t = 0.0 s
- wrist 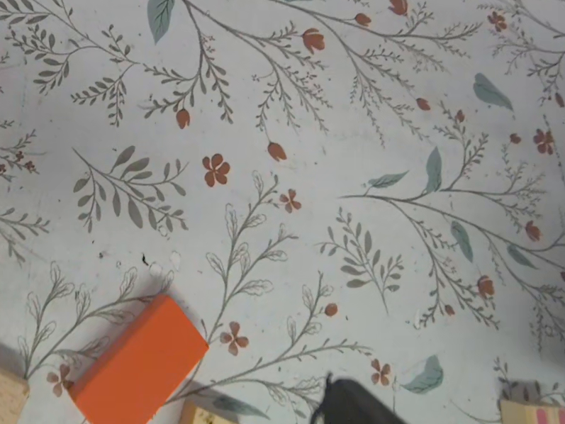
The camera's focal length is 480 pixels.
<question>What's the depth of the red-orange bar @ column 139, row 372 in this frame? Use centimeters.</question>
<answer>Maybe 21.3 centimetres.</answer>
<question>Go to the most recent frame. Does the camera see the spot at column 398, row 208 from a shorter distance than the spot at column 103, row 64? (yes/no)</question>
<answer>No.</answer>
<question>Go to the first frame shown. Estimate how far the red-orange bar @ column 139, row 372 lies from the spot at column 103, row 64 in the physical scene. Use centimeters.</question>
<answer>About 14.3 centimetres, straight-line.</answer>
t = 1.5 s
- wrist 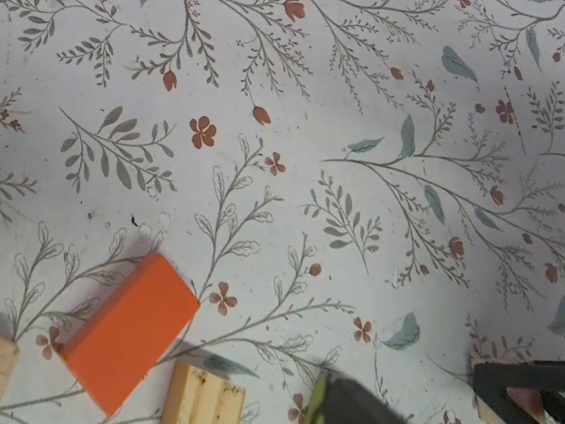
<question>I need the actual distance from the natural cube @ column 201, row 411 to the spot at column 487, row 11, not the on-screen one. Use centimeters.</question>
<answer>I get 34.3 centimetres.</answer>
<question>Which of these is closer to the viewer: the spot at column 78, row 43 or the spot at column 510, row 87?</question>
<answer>Pretty sure it's the spot at column 78, row 43.</answer>
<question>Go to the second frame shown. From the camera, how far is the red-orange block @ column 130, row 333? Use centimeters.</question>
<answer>It's about 20.4 centimetres away.</answer>
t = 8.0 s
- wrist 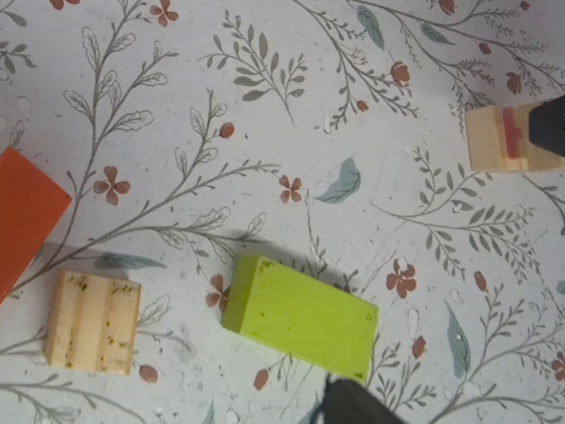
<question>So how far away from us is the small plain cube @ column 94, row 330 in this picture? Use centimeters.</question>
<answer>Approximately 16.5 centimetres.</answer>
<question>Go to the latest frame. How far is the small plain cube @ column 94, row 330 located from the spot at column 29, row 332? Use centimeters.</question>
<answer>Around 2.6 centimetres.</answer>
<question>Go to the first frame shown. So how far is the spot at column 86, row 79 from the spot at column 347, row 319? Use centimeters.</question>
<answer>Somewhere around 18.3 centimetres.</answer>
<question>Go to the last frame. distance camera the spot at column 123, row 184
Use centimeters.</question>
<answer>18.6 centimetres.</answer>
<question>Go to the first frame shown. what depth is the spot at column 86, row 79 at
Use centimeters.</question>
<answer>22.9 centimetres, roughly.</answer>
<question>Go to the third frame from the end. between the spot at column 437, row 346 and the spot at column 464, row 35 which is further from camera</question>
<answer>My answer is the spot at column 464, row 35.</answer>
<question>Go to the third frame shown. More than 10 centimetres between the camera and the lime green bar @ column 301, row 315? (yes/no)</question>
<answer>Yes.</answer>
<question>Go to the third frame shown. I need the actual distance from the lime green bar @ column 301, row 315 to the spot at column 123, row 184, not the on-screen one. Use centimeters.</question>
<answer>Roughly 8.6 centimetres.</answer>
